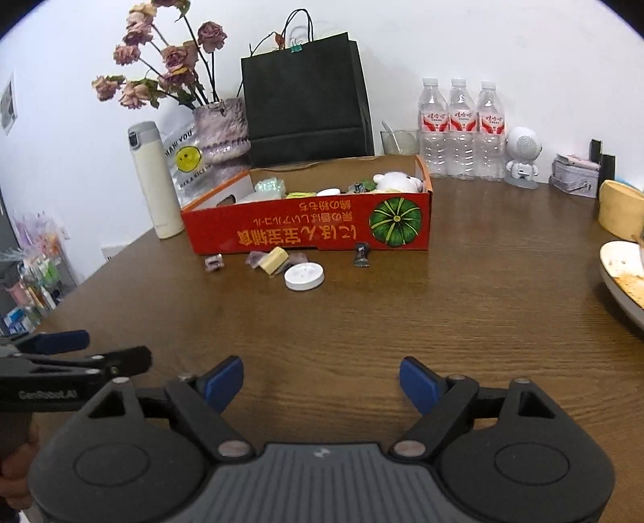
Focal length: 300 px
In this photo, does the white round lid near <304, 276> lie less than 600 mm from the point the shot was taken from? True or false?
True.
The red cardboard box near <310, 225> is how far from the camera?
Around 345 mm.
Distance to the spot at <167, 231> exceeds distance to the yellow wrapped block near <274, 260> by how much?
Around 183 mm.
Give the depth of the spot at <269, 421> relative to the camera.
Around 182 mm.
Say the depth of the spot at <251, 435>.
Around 174 mm.
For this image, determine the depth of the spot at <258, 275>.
Around 340 mm.
